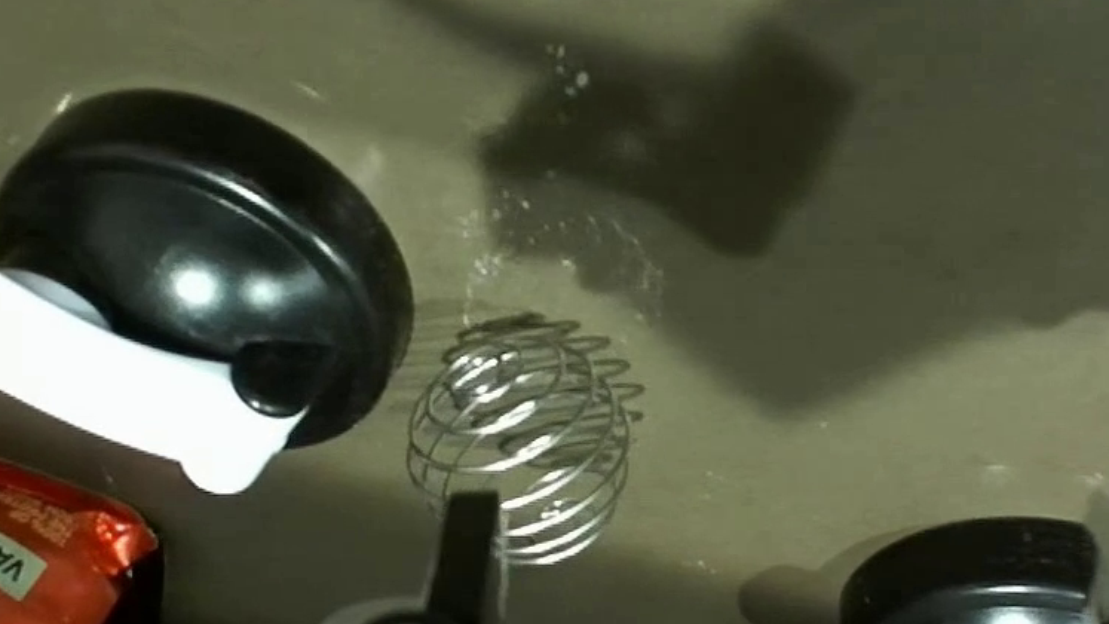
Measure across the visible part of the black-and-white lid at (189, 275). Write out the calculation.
Actual size ≈ 8.1 cm
Opposite edges: (108, 439), (267, 120)
Apparent size = sqrt((267 - 108)^2 + (439 - 120)^2) = 356 px
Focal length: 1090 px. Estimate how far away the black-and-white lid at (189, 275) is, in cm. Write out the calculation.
Distance from the camera = focal length * actual size / apparent size = 1090 * 8.1 / 356 = 24.8 cm
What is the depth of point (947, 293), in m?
0.240
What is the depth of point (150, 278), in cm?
23.6
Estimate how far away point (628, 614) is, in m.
0.361
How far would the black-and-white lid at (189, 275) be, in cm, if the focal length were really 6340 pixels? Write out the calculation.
Distance from the camera = focal length * actual size / apparent size = 6340 * 8.1 / 356 = 144.3 cm
